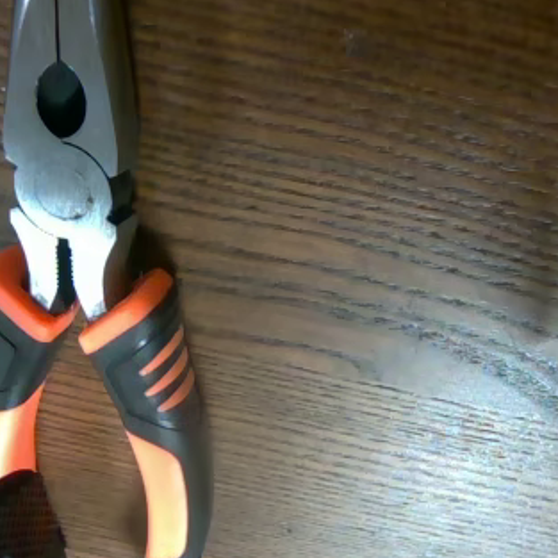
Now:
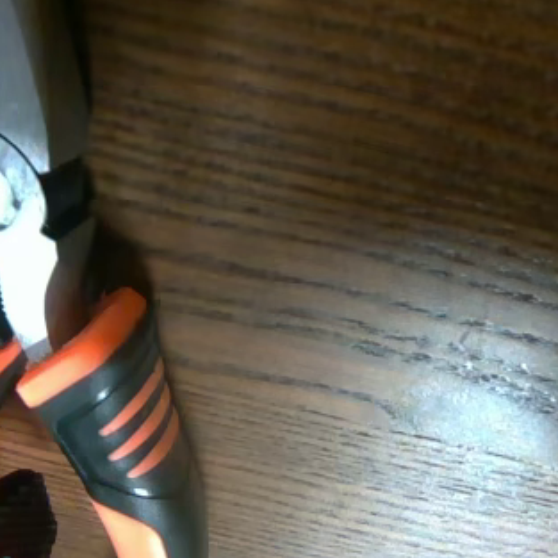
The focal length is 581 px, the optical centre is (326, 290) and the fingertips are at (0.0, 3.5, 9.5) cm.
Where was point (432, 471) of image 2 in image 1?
[391, 416]
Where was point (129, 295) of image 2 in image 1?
[161, 272]
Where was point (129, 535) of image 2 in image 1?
[154, 463]
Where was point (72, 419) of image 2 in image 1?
[117, 363]
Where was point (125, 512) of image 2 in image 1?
[153, 441]
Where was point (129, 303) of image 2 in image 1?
[162, 278]
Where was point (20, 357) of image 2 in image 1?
[78, 319]
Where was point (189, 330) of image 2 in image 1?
[204, 303]
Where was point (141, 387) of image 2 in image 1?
[170, 340]
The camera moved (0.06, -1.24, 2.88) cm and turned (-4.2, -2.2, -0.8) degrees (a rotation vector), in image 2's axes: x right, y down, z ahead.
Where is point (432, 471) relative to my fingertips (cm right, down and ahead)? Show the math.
In image 1: (391, 416)
Lens distortion: small
Without the rotation = (391, 416) rotated by (4.2, 2.2, 0.8) degrees = (411, 374)
Disparity in y = 374 - 471 = -97 px
Pixels from centre = 374 - 290 = 84 px
Depth = (focal length * move down - pixels from centre * move ahead) / disparity = (581 * (-1.24) - 84 * 2.88) / (-97) = (-720.44 - 241.92) / (-97) = -962.36 / (-97) = 9.9 cm
Right of the camera = (x - centre x) * depth / focal length = (432 - 326) * 9.9 / 581 = 1.8 cm
Down from the camera = (y - centre y) * depth / focal length = (471 - 290) * 9.9 / 581 = 3.1 cm
From the fingertips = (right, down, depth) - fingertips = (1.8, 3.1, 9.9) - (0.0, 3.5, 9.5) = (1.8, -0.4, 0.4) cm
Between the fingers? maybe
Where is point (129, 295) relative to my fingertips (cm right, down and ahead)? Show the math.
In image 1: (161, 272)
Lens distortion: small
Without the rotation = (161, 272) rotated by (4.2, 2.2, 0.8) degrees = (185, 227)
Disparity in y = 227 - 295 = -68 px
Pixels from centre = 227 - 290 = -63 px
Depth = (focal length * move down - pixels from centre * move ahead) / disparity = (581 * (-1.24) - (-63) * 2.88) / (-68) = (-720.44 - (-181.44)) / (-68) = -539 / (-68) = 7.9 cm
Right of the camera = (x - centre x) * depth / focal length = (129 - 326) * 7.9 / 581 = -2.7 cm
Down from the camera = (y - centre y) * depth / focal length = (295 - 290) * 7.9 / 581 = 0.1 cm
From the fingertips = (right, down, depth) - fingertips = (-2.7, 0.1, 7.9) - (0.0, 3.5, 9.5) = (-2.7, -3.4, -1.6) cm
Between the fingers? no
